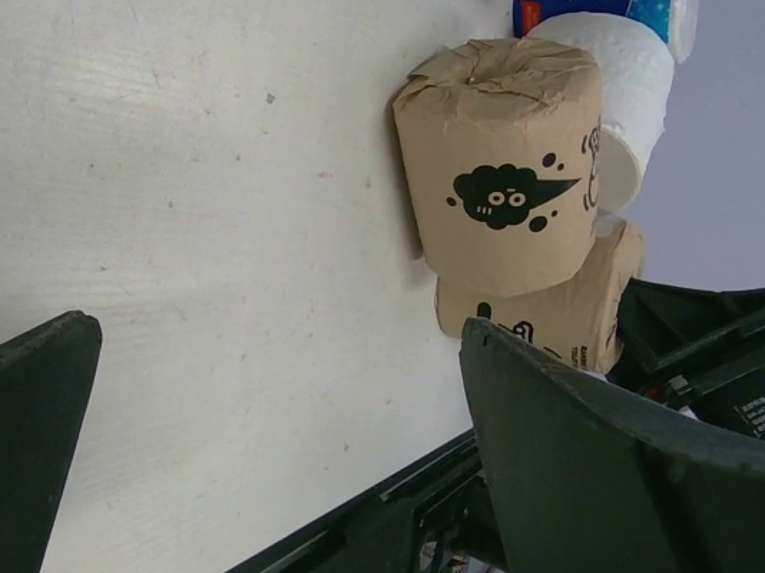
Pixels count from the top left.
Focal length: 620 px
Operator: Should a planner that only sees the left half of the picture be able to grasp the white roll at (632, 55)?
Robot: no
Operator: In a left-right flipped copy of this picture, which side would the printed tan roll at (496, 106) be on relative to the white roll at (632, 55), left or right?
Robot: right
